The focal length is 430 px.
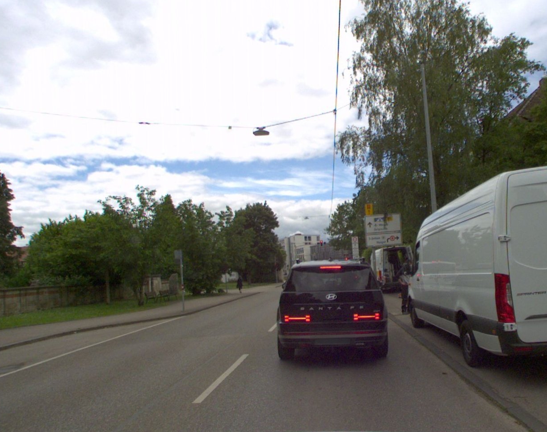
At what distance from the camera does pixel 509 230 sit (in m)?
4.86

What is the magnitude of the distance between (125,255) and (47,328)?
9260 millimetres

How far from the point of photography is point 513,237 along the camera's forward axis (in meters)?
4.84

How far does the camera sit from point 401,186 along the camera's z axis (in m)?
21.6

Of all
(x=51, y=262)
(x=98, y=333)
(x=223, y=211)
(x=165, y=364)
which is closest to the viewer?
(x=165, y=364)

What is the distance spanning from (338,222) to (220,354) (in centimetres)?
5676

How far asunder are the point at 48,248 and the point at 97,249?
5539 millimetres

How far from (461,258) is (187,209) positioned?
2901 centimetres

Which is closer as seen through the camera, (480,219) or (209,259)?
(480,219)

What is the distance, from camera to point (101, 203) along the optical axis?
24.2 meters

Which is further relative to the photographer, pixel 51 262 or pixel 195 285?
pixel 195 285

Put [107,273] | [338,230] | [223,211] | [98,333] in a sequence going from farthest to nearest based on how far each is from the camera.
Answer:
[338,230], [223,211], [107,273], [98,333]

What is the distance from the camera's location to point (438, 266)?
7.60 metres

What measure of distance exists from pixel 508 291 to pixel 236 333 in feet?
24.7

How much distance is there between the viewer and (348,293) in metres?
6.58

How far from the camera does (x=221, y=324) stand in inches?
538

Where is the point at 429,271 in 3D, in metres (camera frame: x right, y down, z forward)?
(3.12, 1.08, 8.25)

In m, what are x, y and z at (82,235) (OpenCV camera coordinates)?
(-10.95, 1.25, 26.89)

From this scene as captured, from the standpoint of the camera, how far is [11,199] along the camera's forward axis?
53690 millimetres

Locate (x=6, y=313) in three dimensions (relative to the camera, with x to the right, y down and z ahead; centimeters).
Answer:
(-1271, 477, 2230)

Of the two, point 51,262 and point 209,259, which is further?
point 209,259

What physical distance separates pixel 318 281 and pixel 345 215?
56.3m

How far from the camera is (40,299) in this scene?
2518 centimetres
